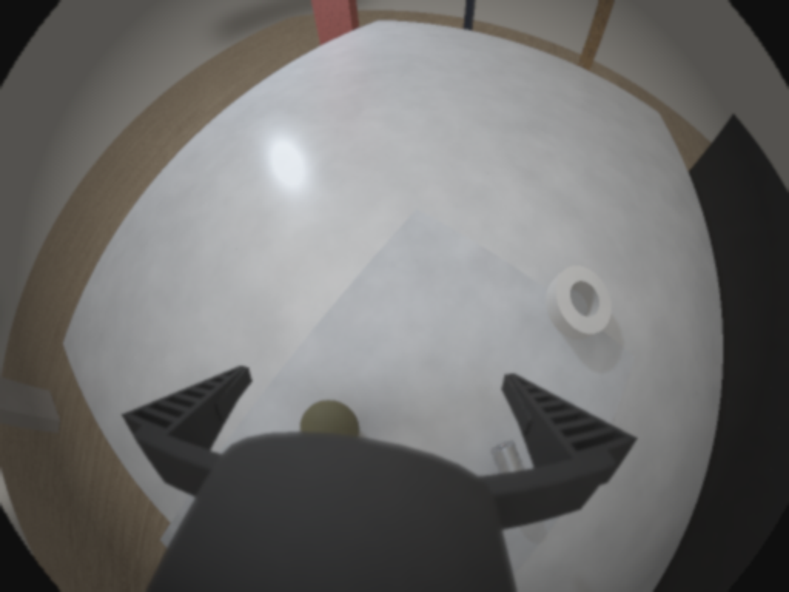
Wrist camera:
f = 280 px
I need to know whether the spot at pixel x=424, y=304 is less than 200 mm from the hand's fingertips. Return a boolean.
true
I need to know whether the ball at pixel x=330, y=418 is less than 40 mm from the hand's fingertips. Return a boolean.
false
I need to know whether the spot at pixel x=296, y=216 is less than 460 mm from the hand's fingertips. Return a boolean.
true
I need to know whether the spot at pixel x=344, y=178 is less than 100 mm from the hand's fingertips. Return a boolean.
false
